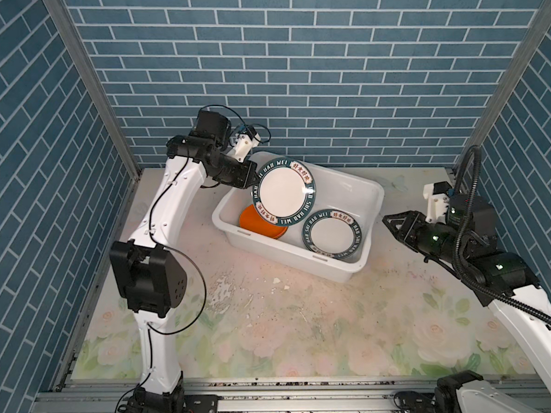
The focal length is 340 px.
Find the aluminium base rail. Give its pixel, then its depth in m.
(251, 409), 0.765 m
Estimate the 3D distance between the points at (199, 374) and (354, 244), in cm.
53.8
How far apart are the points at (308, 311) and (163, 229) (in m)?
0.511
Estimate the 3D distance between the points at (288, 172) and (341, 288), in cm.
35.4
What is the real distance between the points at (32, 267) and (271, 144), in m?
0.754
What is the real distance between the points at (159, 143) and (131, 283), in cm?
74.6
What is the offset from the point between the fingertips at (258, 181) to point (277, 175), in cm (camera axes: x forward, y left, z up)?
1.2, -4.7, 1.6
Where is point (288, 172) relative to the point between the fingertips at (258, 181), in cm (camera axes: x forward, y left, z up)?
3.5, -7.6, 2.5
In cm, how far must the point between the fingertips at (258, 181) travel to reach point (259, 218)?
9.6
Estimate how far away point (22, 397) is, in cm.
73.0
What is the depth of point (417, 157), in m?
1.226
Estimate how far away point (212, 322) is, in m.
0.884
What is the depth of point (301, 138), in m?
1.163
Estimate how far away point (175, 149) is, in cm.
62.3
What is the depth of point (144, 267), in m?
0.571
